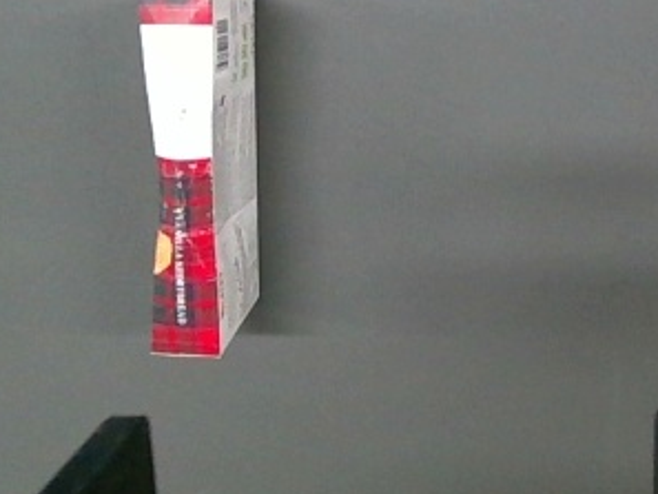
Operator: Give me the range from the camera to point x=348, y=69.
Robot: Roughly 52.8 cm.
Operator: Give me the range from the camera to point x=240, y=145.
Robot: Roughly 51.1 cm.
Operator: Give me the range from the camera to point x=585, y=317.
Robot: Roughly 55.7 cm.
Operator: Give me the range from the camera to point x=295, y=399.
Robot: Roughly 60.2 cm.
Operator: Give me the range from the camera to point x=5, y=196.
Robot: Roughly 58.3 cm.
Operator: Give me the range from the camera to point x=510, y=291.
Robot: Roughly 55.8 cm.
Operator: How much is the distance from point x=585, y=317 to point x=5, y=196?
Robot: About 38.2 cm, straight-line.
